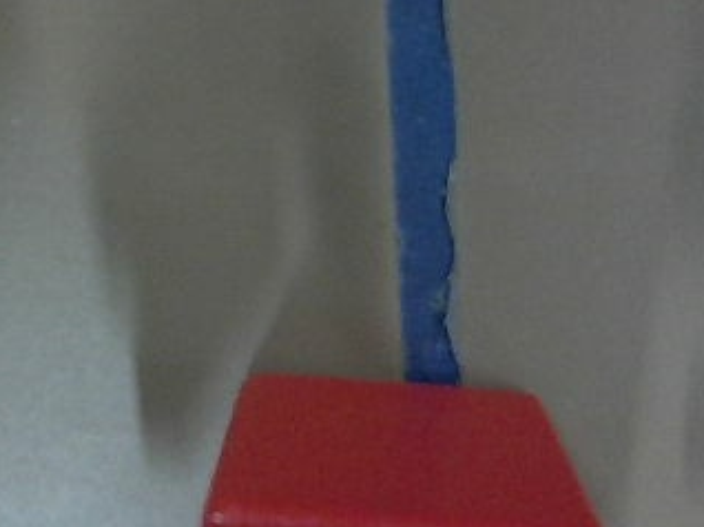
Let me know the depth of the surface at <550, 211>. I need it in centimetres. A rough figure will do. Answer in a sentence.
Answer: The depth of the surface at <550, 211> is 16 cm.
How far is the surface at <656, 377> from where the picture was taken, in centimetres? A rough figure will do. Answer in a sentence.
Answer: Measured from the camera, the surface at <656, 377> is 17 cm away.
Estimate the camera's range to the surface at <189, 162>. I need it in centimetres. A rough figure will do. Answer in a sentence.
Answer: The distance from the camera to the surface at <189, 162> is 16 cm.
Please verify whether the lens is less than 35 cm from the surface at <558, 233>.
Answer: yes
Work out how far the surface at <618, 455> is from the camera's viewpoint. I need it in centimetres. A rough figure will do. Answer in a sentence.
Answer: The distance from the camera to the surface at <618, 455> is 17 cm.
Depth estimate for the surface at <534, 140>, please. I need it in centimetres. A rough figure will do. Answer in a sentence.
Answer: The surface at <534, 140> lies at roughly 16 cm from the camera.
Let me check the distance from the surface at <534, 140> to the surface at <428, 499>. I need it in centimetres. A rough figure will do. Answer in a sentence.
Answer: The estimated distance from the surface at <428, 499> to the surface at <534, 140> is 6 cm.
If you stretched a string from the surface at <656, 377> straight to the surface at <558, 233>, how long would it be, in centimetres? A rough figure will do. Answer in a sentence.
Answer: As the crow flies, the surface at <656, 377> to the surface at <558, 233> is 3 cm.
